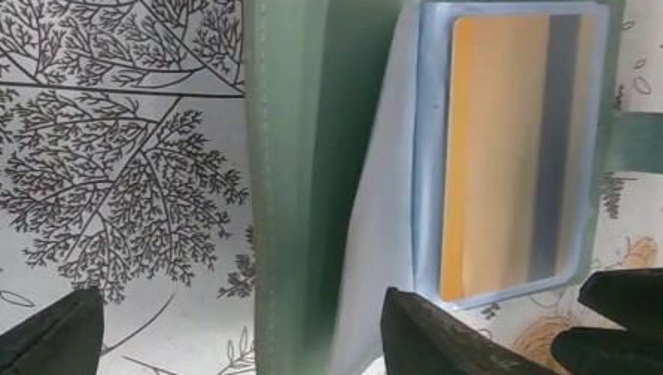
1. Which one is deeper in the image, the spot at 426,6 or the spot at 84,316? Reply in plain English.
The spot at 426,6.
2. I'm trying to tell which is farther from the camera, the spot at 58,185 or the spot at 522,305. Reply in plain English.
My answer is the spot at 522,305.
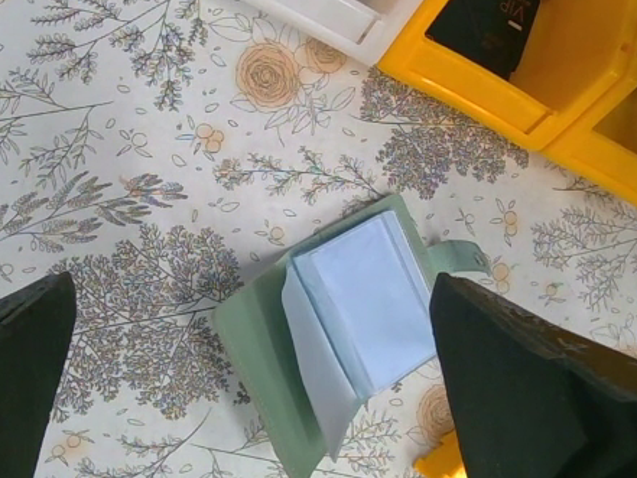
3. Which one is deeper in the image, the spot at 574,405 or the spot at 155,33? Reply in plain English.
The spot at 155,33.
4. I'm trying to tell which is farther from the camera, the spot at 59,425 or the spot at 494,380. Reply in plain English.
My answer is the spot at 59,425.
